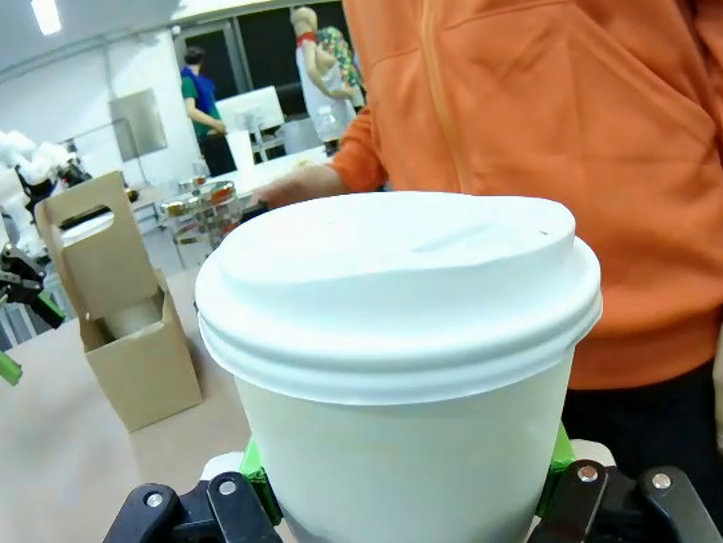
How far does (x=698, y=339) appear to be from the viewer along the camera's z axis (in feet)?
0.868

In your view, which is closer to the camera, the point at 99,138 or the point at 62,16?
the point at 62,16

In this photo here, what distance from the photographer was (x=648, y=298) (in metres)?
0.257

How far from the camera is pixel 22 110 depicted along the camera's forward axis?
4.675 metres

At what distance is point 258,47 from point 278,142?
186.7 cm

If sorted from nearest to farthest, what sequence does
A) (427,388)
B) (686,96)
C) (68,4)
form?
(427,388) < (686,96) < (68,4)

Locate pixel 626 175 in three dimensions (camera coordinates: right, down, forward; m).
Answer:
(0.150, -0.055, 0.244)

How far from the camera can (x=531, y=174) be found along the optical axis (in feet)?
0.905

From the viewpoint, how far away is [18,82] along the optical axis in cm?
455.0

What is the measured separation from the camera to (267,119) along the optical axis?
16.265 ft

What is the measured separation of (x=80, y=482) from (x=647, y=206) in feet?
1.567

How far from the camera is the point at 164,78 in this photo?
5.597m

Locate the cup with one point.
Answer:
[398,354]

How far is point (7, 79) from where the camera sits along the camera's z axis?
4.461 m

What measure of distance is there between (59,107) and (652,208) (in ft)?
21.096

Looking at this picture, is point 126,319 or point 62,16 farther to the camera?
point 62,16

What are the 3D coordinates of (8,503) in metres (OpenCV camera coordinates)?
(-0.330, 0.211, 0.326)

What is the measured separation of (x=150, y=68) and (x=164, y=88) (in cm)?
34.2
